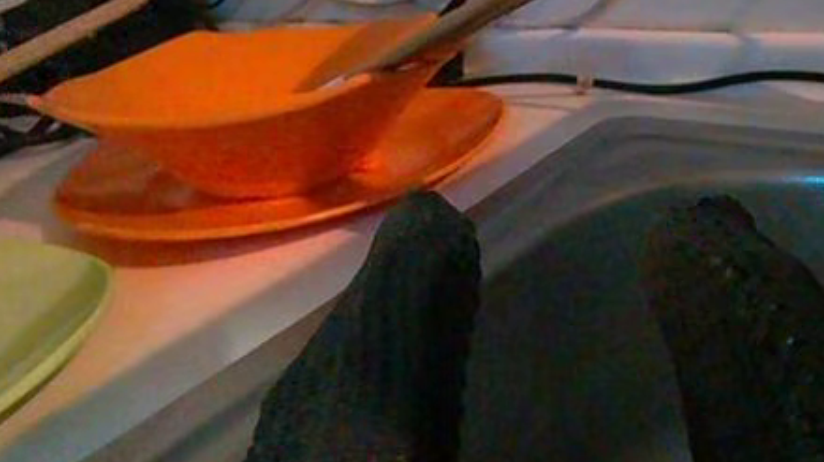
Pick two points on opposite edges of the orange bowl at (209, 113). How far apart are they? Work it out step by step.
Actual size ≈ 14.1 cm
Edge pixels: (45, 113), (399, 113)
Size in pixels = 399 − 45 = 354 px
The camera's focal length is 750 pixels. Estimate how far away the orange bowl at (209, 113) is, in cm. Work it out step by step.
Depth = focal length × actual size / size in pixels = 750 × 14.1 / 354 = 29.9 cm
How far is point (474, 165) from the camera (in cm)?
36.7
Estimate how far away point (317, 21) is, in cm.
55.8
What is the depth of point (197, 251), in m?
0.307
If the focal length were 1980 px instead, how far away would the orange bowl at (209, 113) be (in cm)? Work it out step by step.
Depth = focal length × actual size / size in pixels = 1980 × 14.1 / 354 = 78.9 cm
